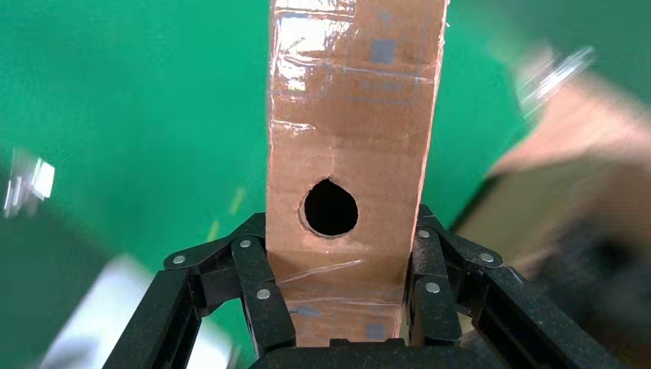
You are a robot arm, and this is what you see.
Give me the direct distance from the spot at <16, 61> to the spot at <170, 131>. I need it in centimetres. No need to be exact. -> 28 cm or so.
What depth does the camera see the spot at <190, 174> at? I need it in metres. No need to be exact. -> That's 0.52 m.
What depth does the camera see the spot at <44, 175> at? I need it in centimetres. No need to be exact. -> Depth: 55 cm.
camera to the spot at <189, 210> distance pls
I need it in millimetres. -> I'd say 523 mm.
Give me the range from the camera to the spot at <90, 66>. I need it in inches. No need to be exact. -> Maybe 20 in.
